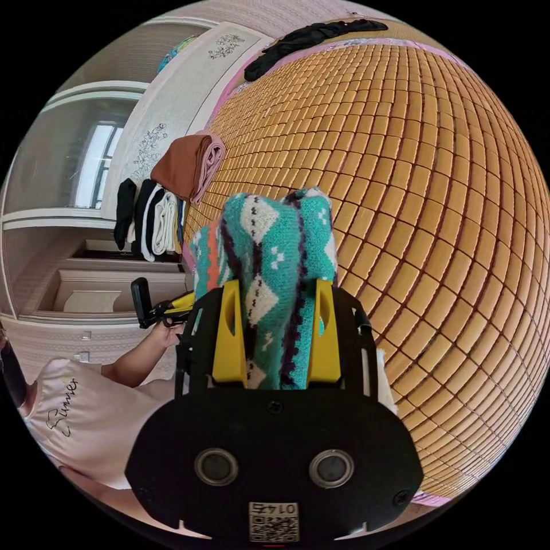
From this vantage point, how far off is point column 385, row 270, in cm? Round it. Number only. 14
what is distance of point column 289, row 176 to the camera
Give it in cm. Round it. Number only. 23
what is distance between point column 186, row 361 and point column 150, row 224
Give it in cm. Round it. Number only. 72
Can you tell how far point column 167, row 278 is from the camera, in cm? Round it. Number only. 221
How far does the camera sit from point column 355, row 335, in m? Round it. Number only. 0.07
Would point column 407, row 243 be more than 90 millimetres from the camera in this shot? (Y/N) Y
